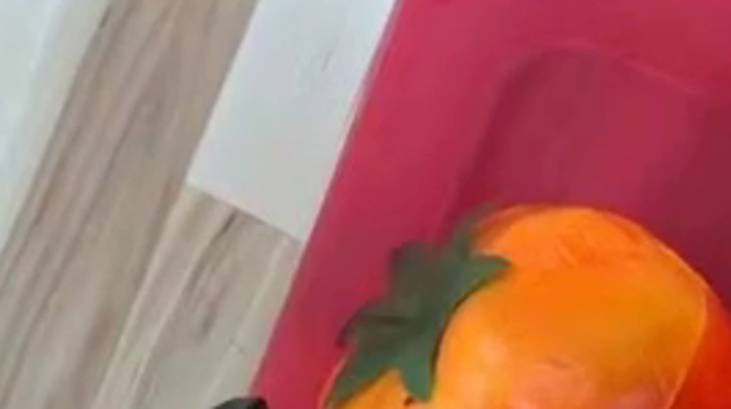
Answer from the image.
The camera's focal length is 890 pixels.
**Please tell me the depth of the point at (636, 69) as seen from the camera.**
194 mm

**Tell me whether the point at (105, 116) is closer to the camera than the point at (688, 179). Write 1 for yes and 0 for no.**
0

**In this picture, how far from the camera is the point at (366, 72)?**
211 mm

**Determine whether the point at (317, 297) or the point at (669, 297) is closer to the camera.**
The point at (669, 297)

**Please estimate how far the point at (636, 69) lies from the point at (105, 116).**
126 mm

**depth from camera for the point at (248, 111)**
219 mm

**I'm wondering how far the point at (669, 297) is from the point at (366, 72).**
104 mm

